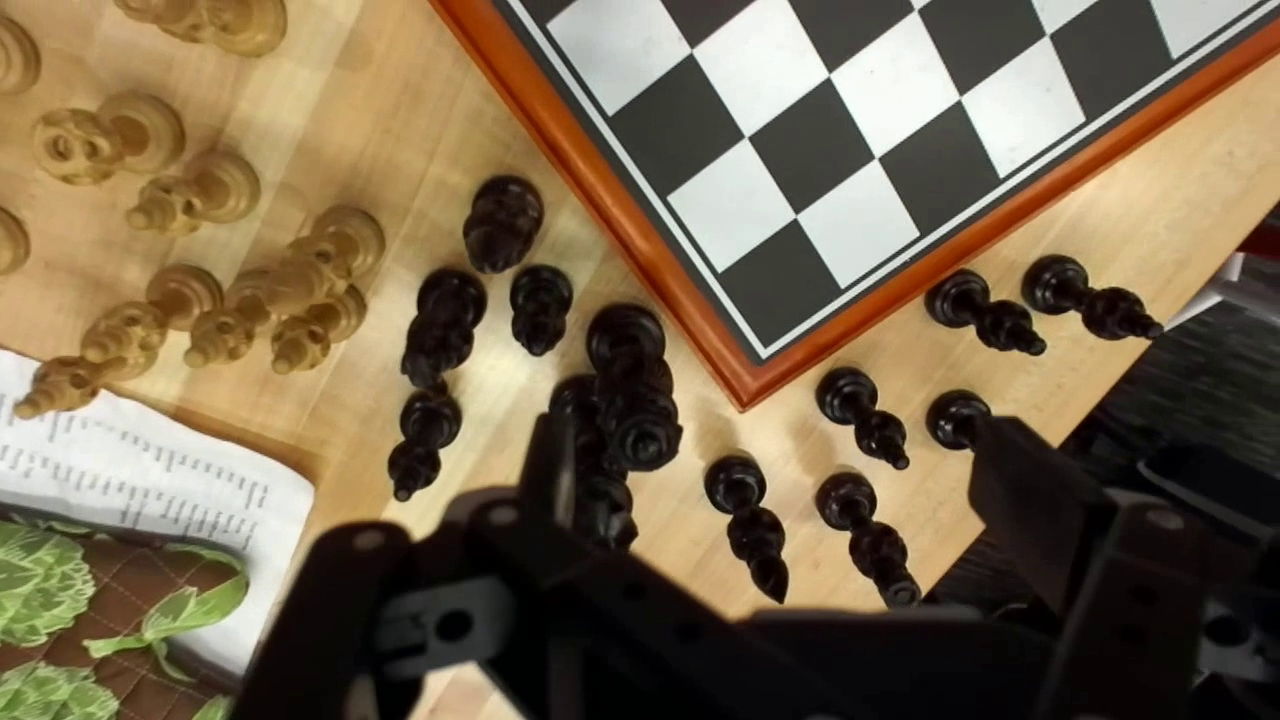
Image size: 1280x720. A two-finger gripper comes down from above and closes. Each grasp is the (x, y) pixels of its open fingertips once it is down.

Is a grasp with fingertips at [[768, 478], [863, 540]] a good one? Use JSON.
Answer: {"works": false, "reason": "finger_hits_object"}

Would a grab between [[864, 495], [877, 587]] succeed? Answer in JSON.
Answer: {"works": true}

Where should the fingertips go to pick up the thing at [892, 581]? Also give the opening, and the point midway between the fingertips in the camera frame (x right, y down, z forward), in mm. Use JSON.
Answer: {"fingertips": [[849, 595], [899, 489]], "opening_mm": 61, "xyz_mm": [109, 86, 345]}

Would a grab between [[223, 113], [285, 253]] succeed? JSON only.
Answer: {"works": false, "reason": "misses"}

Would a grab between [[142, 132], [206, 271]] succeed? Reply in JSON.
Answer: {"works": true}

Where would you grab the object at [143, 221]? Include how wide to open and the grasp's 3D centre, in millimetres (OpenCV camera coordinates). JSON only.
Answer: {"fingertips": [[118, 147], [244, 252]], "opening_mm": 52, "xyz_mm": [-166, -58, 267]}

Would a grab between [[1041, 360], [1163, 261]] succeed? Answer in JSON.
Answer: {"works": true}

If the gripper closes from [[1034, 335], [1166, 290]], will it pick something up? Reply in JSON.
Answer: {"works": true}

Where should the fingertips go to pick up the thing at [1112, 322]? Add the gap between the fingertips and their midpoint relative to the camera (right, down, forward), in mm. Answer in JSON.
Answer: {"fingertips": [[1071, 351], [1129, 263]], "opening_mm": 43, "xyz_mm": [198, -22, 317]}

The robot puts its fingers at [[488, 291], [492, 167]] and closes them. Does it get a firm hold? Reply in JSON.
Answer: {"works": true}

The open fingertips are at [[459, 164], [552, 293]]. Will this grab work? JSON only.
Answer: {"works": true}

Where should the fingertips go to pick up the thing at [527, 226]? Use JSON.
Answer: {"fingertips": [[495, 282], [499, 179]]}

